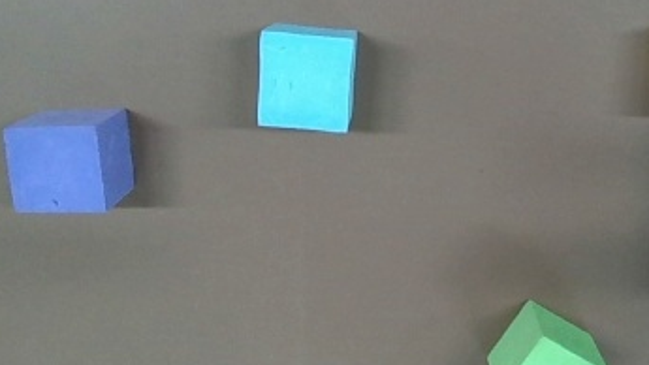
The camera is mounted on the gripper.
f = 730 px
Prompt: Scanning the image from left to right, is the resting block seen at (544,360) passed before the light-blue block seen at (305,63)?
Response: no

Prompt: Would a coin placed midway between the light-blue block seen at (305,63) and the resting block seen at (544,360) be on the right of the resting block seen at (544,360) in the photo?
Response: no

